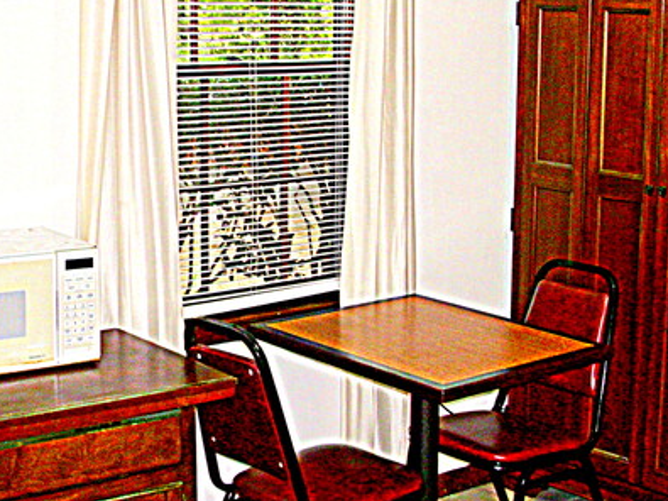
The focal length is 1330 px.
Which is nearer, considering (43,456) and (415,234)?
(43,456)

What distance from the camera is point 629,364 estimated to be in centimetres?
439

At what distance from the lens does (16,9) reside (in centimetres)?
362

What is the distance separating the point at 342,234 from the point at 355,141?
0.32 m

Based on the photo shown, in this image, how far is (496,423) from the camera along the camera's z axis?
4.12m

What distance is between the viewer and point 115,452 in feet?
10.4

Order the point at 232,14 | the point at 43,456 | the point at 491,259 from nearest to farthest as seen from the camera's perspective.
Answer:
the point at 43,456
the point at 232,14
the point at 491,259

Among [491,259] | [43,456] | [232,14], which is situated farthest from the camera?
[491,259]

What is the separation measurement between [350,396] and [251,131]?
3.07 feet

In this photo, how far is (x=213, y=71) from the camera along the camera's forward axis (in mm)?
4018

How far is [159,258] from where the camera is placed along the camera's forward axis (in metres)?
3.85

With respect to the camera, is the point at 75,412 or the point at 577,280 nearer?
the point at 75,412

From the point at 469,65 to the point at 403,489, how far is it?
1.73 metres

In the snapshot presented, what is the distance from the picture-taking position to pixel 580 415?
13.4ft

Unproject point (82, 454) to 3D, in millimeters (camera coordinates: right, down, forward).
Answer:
(-583, 472, 3126)

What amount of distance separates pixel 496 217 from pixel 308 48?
106 centimetres

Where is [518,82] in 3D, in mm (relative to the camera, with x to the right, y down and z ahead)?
(653, -597, 4692)

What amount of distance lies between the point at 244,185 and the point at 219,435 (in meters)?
0.93

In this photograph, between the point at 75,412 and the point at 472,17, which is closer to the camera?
the point at 75,412

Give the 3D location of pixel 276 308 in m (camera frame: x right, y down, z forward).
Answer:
(-0.18, 0.19, 4.30)

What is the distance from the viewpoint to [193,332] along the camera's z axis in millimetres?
3777

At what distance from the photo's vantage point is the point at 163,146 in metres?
3.81

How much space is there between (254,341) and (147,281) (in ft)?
2.28
